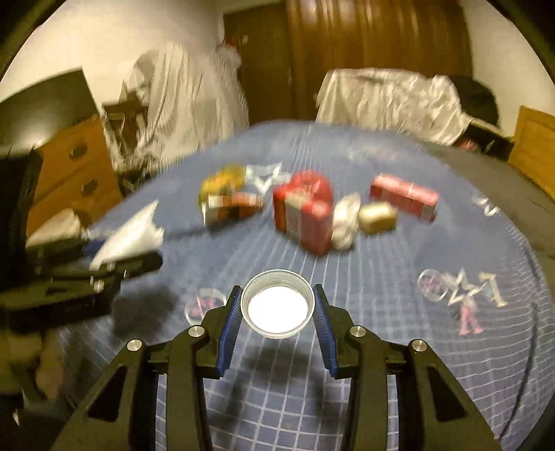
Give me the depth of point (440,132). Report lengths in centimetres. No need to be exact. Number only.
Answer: 101
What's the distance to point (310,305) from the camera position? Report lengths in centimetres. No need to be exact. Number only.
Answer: 11
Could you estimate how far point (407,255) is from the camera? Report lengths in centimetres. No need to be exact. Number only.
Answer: 22
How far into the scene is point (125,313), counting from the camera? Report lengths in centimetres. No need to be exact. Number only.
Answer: 17
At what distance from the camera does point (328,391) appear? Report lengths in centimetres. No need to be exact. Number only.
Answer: 12
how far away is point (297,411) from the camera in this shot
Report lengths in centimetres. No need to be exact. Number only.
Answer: 11
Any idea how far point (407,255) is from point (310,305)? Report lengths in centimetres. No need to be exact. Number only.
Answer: 18
